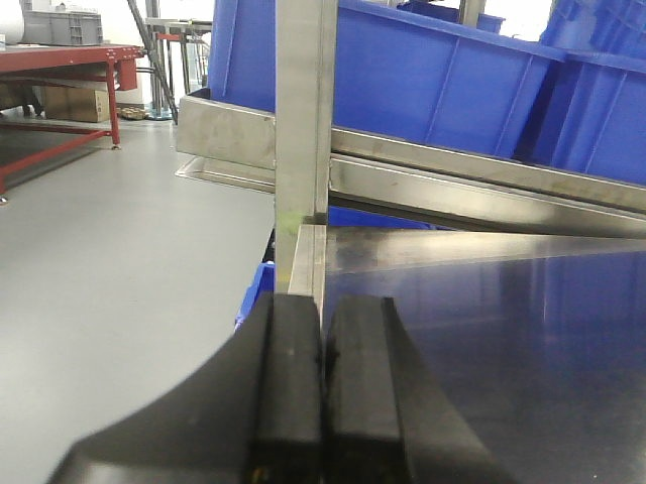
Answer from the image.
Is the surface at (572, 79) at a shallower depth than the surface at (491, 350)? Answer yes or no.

No.

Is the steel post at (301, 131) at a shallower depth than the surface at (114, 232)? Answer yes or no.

Yes.

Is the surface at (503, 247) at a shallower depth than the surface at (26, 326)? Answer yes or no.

Yes.

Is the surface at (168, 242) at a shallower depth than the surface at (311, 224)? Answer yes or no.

No.

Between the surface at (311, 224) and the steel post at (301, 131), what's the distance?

Straight line: 4.3 in.

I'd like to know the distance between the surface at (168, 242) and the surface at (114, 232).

About 10.9 in, straight-line.

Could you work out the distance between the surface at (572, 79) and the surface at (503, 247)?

Best guess: 10.3 in.

